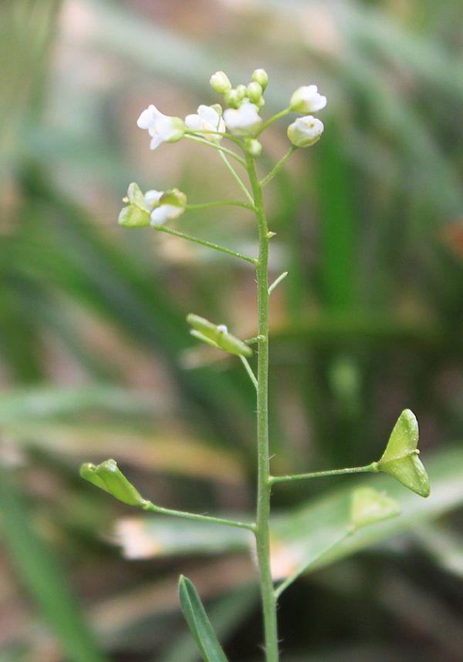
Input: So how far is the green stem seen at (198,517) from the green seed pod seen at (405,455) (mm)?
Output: 17 mm
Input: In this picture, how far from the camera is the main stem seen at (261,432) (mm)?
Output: 92 mm
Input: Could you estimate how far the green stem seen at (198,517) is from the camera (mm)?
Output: 94 mm
